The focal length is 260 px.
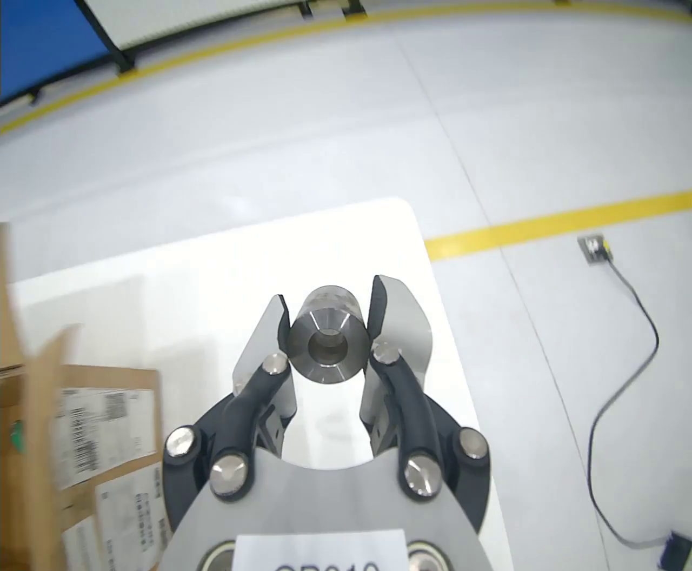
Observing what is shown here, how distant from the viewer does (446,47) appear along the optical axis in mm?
1319

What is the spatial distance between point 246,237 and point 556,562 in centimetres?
115.7

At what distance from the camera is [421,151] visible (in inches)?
44.06

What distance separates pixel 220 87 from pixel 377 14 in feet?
3.48

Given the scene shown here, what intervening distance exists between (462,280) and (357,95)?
1.07 m

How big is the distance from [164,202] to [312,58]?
112.3 centimetres

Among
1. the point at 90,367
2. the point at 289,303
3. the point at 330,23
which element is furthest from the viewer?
the point at 330,23

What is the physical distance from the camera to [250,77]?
1.34 meters

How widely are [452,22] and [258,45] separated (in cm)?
116.3

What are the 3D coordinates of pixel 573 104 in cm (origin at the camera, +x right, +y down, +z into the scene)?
(120.4, -94.2, 115.1)

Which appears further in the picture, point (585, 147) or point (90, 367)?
point (585, 147)

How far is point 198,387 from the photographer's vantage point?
1.084 ft

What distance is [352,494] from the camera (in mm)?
56

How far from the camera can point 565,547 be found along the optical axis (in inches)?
25.63

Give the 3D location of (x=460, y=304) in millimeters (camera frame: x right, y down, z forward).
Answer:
(420, 50, 868)

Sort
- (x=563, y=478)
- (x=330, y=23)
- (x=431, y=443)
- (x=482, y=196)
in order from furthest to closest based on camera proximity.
(x=330, y=23)
(x=482, y=196)
(x=563, y=478)
(x=431, y=443)

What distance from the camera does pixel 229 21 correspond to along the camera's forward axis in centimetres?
145.1

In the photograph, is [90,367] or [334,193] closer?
[90,367]

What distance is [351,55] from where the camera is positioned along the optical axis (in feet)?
4.40

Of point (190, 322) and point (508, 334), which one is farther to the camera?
point (508, 334)

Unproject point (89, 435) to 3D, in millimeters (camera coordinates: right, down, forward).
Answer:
(-224, 130, 227)

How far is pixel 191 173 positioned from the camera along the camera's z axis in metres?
1.18

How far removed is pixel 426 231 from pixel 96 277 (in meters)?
0.96
